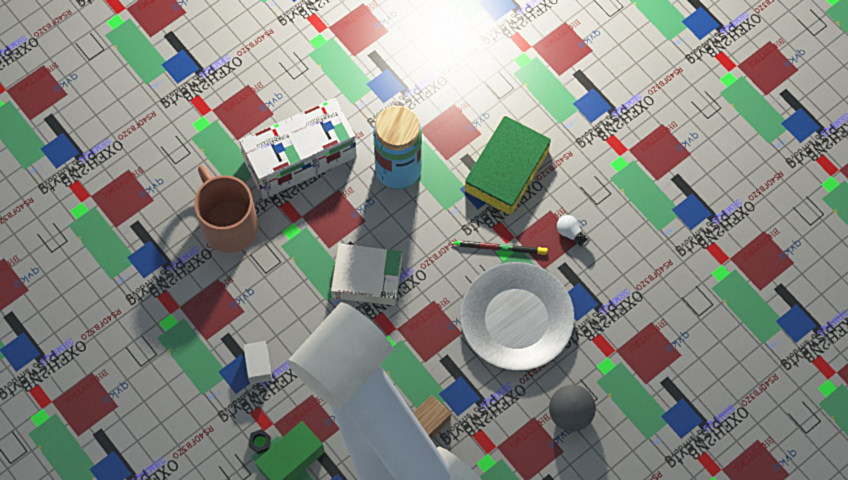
camera depth of the box at (299, 148)	2.1 metres
the block at (290, 454) camera depth	2.0 metres
the jar at (397, 147) depth value	2.0 metres
the box at (299, 148) to the block at (290, 454) straight line	0.4 metres
